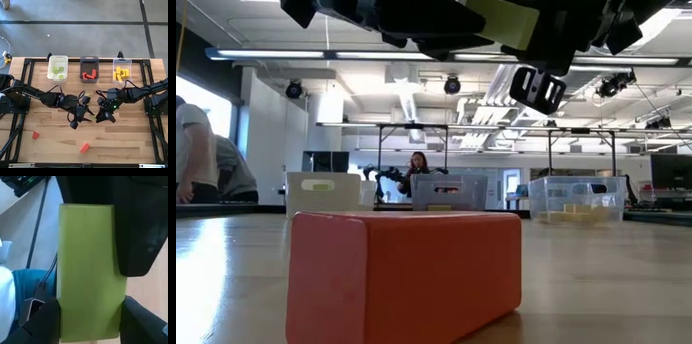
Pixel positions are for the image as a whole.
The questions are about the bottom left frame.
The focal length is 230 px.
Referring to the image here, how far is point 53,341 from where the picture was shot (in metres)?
0.089

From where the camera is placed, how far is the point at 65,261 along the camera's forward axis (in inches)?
3.57

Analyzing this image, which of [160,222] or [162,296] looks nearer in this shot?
[160,222]

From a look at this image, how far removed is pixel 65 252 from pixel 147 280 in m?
0.225

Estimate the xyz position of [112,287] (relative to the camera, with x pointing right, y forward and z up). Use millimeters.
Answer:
(12, 95, -12)

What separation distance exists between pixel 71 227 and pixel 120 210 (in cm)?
1.9

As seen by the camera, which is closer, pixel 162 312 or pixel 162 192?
pixel 162 192

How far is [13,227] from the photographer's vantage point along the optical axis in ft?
9.781

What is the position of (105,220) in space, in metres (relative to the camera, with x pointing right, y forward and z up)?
(0.008, 0.089, 0.015)

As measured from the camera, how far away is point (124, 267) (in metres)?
0.092

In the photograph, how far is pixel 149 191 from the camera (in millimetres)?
82

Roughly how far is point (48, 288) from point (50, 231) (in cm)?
190.1

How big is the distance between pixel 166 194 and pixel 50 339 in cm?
6.8

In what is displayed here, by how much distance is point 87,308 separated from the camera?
9.6cm

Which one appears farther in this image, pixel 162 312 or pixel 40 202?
pixel 40 202

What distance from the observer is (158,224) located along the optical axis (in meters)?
0.089

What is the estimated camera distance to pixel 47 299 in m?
0.388
